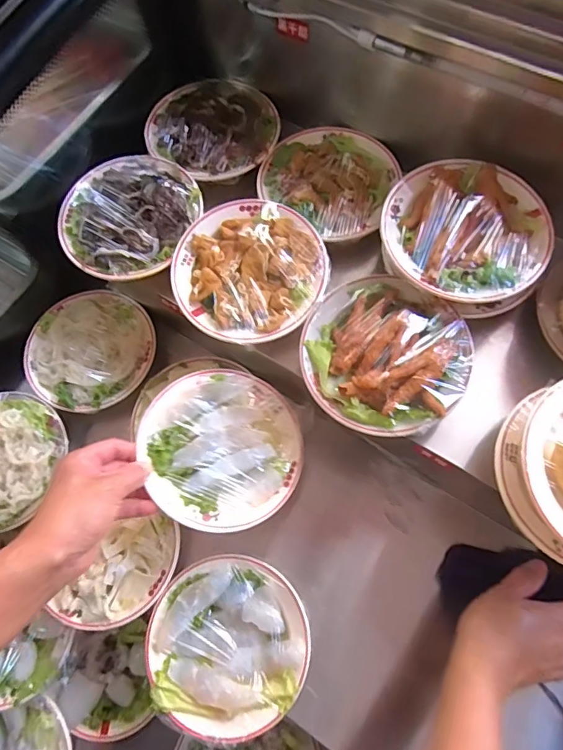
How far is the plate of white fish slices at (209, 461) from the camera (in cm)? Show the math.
Opposite edges: (136, 451), (303, 451)
Real size ≈ 16.1 cm
Size in pixels = 303 - 136 = 167 px
Focal length ≈ 470 px
Depth = focal length · real size / size in pixels = 470 · 16.1 / 167 = 45.3 cm
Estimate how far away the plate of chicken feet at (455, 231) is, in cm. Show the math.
Opposite edges: (379, 231), (554, 231)
Real size ≈ 16.5 cm
Size in pixels = 554 - 379 = 175 px
Depth = focal length · real size / size in pixels = 470 · 16.5 / 175 = 44.3 cm
